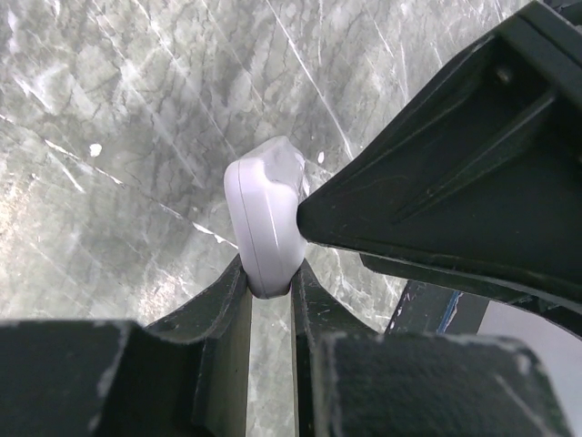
how far is the spot at pixel x=179, y=263 from the spot at pixel x=544, y=69 in real life
The actual distance between the spot at pixel x=544, y=69 and the spot at pixel x=179, y=263 is close to 19.1 cm.

Quick one: how much further out is the spot at pixel x=191, y=192 than the spot at pixel x=499, y=116?
The range offset of the spot at pixel x=191, y=192 beyond the spot at pixel x=499, y=116 is 11.8 cm.

The spot at pixel x=499, y=116 and the spot at pixel x=527, y=201: distance?
Between the spot at pixel x=499, y=116 and the spot at pixel x=527, y=201, the distance is 2.4 cm.

Which one is deeper in the image, the spot at pixel x=179, y=263 or the spot at pixel x=554, y=197?
When the spot at pixel x=554, y=197 and the spot at pixel x=179, y=263 are compared by camera distance, the farther is the spot at pixel x=179, y=263.

Quick one: depth of the spot at pixel x=544, y=69?
The camera sees the spot at pixel x=544, y=69 at a depth of 7.7 cm.

